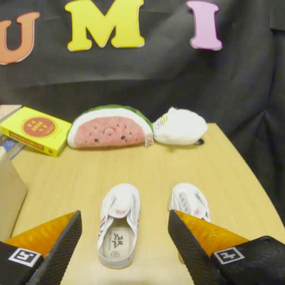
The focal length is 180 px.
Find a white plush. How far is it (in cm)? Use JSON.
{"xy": [180, 126], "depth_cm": 58.9}
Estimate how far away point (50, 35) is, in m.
0.649
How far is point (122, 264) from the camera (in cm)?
24.9
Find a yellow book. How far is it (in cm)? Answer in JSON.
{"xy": [36, 130], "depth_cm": 60.7}
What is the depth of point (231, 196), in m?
0.395
